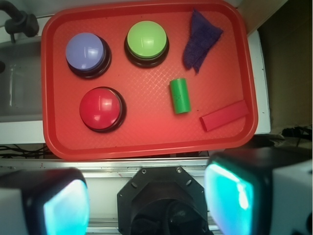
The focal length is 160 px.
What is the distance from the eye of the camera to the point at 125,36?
31.9cm

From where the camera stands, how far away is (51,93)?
30.2 centimetres

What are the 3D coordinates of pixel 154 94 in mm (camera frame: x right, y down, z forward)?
(12, -49, 312)

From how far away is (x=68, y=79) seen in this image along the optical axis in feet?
1.012

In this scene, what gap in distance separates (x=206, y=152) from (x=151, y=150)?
10.7 cm

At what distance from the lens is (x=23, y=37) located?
0.313m

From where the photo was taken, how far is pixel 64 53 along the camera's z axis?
312mm

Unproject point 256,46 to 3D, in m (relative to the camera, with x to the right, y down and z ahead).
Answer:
(0.237, -0.160, 0.333)

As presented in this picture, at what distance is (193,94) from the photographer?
316 mm

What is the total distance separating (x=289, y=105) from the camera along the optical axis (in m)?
0.279

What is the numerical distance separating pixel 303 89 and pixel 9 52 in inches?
22.39

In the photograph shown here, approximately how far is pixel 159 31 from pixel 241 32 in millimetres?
176

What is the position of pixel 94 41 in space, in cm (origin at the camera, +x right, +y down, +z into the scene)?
(-9.7, -14.0, 28.4)

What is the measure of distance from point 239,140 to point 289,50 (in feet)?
0.632

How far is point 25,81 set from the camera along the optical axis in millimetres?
307

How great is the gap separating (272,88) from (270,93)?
12mm

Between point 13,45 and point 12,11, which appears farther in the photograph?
point 13,45

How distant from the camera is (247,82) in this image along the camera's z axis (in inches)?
12.21

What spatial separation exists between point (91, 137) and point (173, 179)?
0.552 ft
